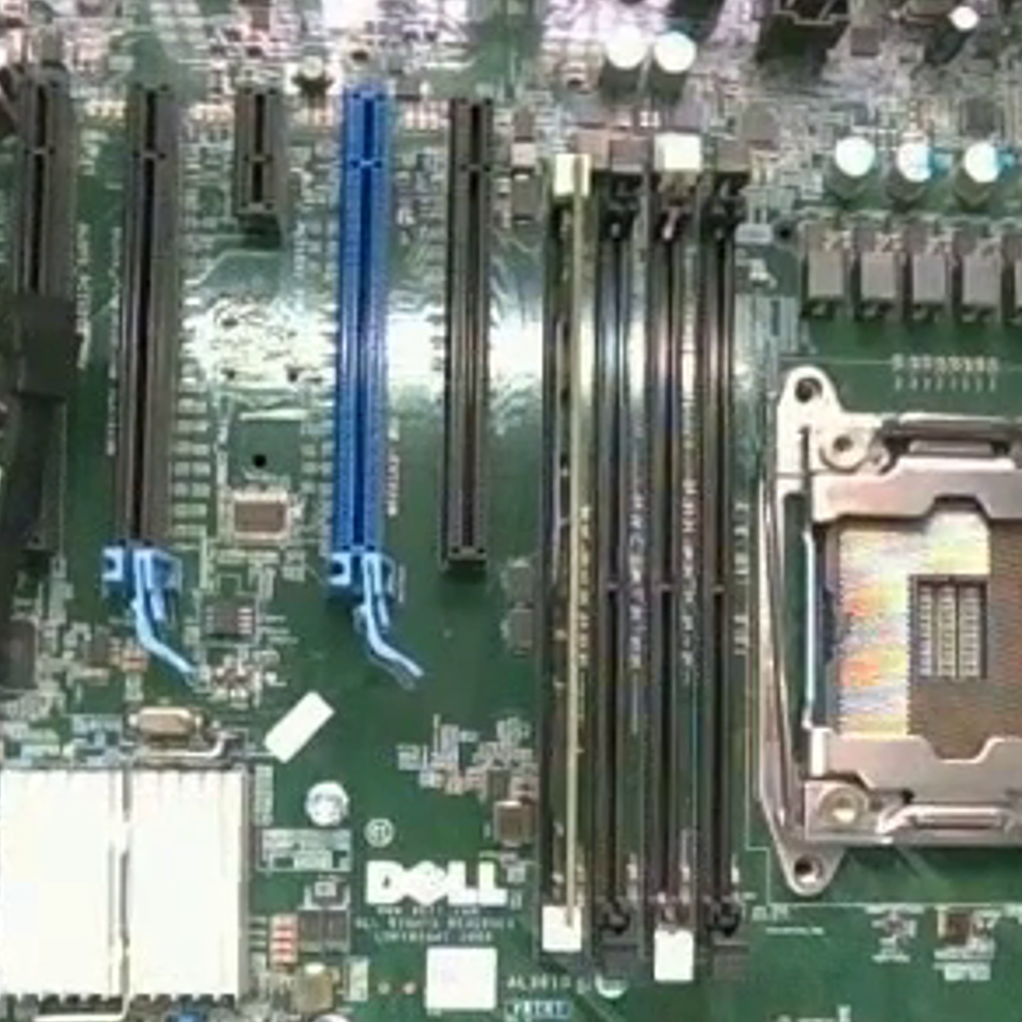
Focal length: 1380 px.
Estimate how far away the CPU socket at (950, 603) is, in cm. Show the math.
Physical size ~ 8.4 cm
Opposite edges: (950, 418), (950, 845)
Size in the image = 845 - 418 = 427 px
Depth = focal length * physical size / size in the image = 1380 * 8.4 / 427 = 27.1 cm
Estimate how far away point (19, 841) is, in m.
0.252
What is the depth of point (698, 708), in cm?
26.6
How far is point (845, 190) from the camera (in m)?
0.276
